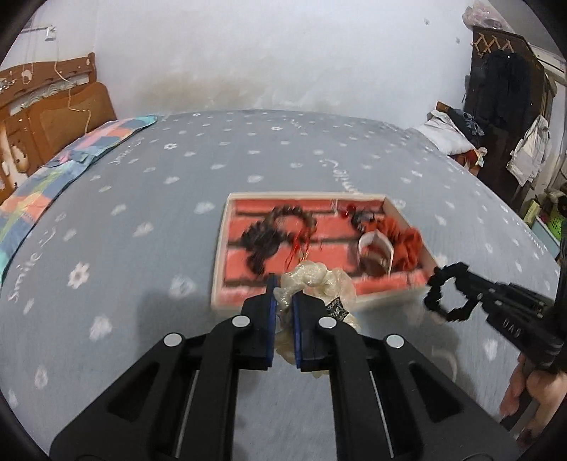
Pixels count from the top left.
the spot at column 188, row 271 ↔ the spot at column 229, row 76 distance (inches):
52
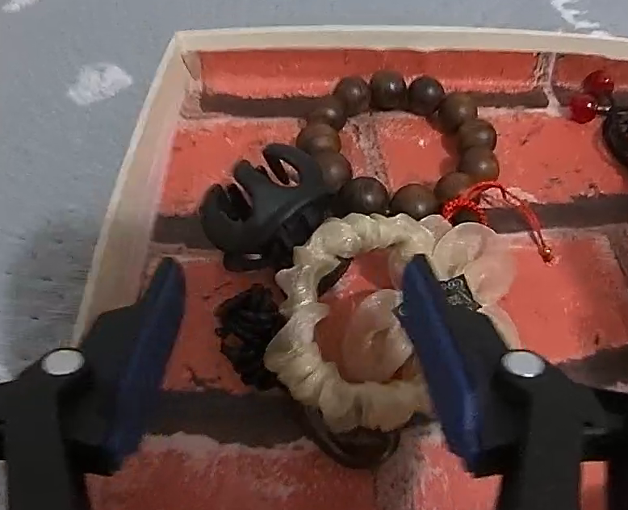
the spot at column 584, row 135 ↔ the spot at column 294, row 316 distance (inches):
8
